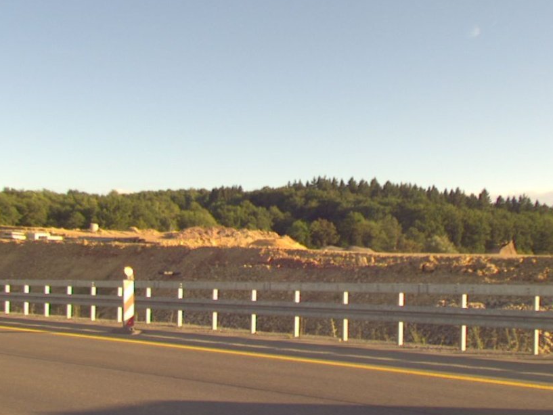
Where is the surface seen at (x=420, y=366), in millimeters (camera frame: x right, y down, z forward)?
(2099, 2246, 9679)

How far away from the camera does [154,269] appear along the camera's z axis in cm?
2972

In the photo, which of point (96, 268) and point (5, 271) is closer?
point (96, 268)

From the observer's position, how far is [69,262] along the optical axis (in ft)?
116

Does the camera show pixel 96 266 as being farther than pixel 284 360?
Yes

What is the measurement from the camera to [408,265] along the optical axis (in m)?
21.4

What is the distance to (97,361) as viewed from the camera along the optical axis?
1095cm

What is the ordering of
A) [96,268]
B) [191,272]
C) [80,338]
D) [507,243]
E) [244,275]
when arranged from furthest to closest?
[507,243], [96,268], [191,272], [244,275], [80,338]

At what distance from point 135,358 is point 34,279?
85.8 ft

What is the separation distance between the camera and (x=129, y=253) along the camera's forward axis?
32897 millimetres

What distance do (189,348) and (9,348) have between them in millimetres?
5269

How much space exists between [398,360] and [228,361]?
8.84 ft

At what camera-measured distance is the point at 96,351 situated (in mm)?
12134

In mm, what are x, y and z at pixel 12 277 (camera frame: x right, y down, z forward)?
(-14312, 3739, 36523)

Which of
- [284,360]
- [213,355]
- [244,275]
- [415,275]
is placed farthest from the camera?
[244,275]

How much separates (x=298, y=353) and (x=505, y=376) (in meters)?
3.79

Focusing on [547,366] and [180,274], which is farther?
[180,274]

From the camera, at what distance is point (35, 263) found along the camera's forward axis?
122ft

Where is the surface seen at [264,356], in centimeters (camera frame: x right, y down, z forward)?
(-20, 242, 1115)

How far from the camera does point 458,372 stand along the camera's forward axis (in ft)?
30.1

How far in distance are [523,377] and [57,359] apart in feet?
23.9

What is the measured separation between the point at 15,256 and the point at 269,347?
31276 millimetres

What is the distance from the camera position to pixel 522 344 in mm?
13993
